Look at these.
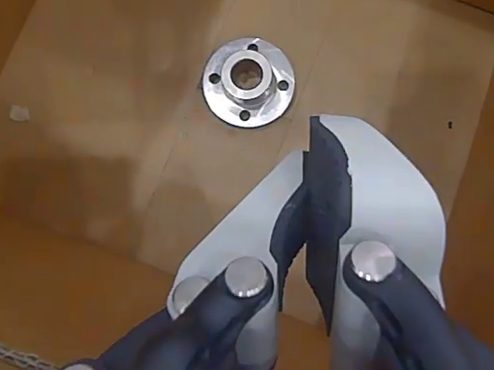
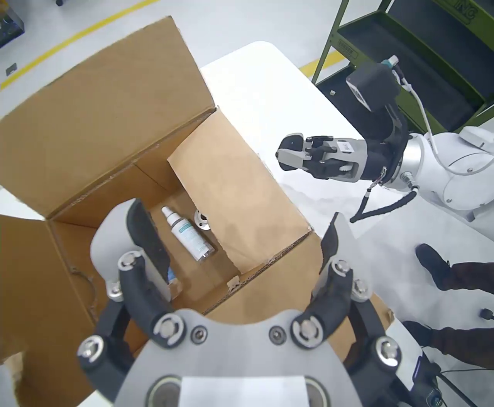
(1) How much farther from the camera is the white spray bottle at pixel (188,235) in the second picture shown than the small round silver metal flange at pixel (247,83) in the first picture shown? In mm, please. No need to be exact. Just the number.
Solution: 68
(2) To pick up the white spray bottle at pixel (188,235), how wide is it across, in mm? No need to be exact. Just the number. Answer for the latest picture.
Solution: 41
